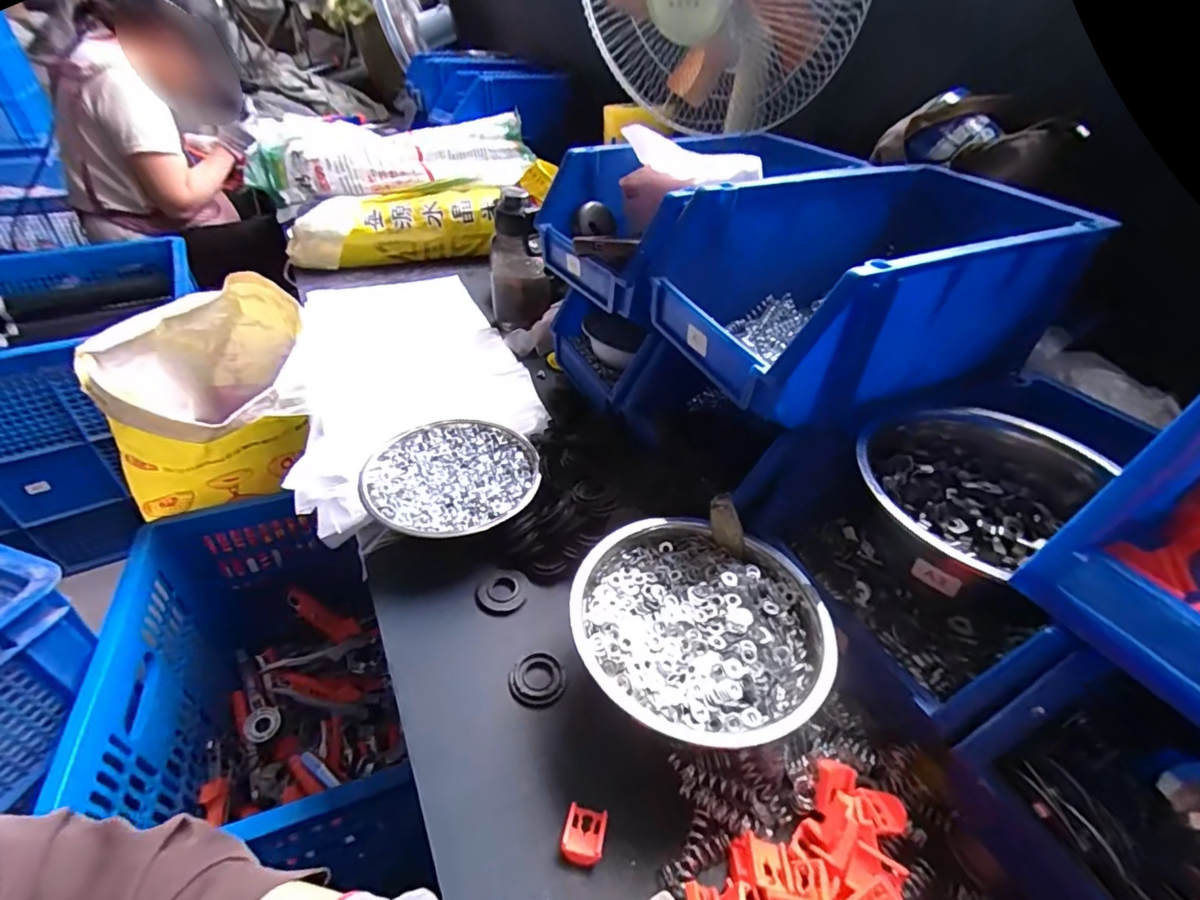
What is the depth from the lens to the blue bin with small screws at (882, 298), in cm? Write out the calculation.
Edges: (650, 283), (1117, 225)
Real size across the line of sight ~ 44.7 cm
Apparent size = sqrt((1117 - 650)**2 + (283 - 225)**2) = 471 px
Focal length ~ 540 px
Distance from the camera = focal length * real size / apparent size = 540 * 44.7 / 471 = 51.2 cm
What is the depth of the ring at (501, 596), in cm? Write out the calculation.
Edges: (474, 593), (527, 593)
Real size across the line of sight ~ 4.7 cm
Apparent size = 527 - 474 = 53 px
Distance from the camera = focal length * real size / apparent size = 540 * 4.7 / 53 = 47.9 cm
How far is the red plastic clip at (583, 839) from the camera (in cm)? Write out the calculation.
Edges: (592, 809), (574, 866)
Real size across the line of sight ~ 3.8 cm
Apparent size = sqrt((592 - 574)**2 + (866 - 809)**2) = 60 px
Distance from the camera = focal length * real size / apparent size = 540 * 3.8 / 60 = 34.2 cm
